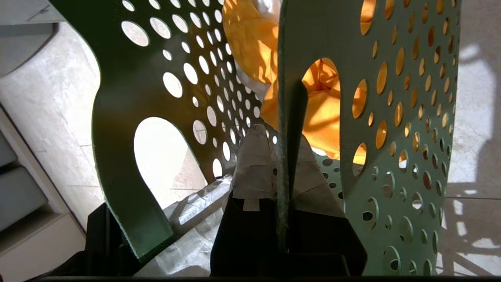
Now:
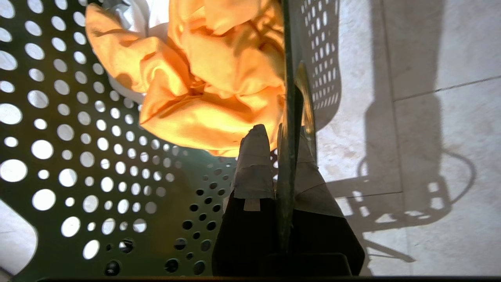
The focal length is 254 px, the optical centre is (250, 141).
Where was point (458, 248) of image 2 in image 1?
out of view
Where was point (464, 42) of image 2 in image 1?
out of view
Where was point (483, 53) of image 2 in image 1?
out of view
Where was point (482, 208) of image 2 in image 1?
out of view
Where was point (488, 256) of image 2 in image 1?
out of view
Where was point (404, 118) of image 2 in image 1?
out of view
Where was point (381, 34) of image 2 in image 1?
out of view
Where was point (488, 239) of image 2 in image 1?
out of view
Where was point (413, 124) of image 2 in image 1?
out of view
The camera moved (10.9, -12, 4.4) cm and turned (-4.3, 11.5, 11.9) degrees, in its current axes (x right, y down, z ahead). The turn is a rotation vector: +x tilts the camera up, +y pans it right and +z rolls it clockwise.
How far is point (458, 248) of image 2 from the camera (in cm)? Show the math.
Match in image 1: out of view, so can't triangulate
Depth by eye ≈ 54.5 cm
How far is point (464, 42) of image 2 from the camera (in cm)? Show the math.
Match in image 1: out of view, so can't triangulate
Depth by eye ≈ 33.3 cm
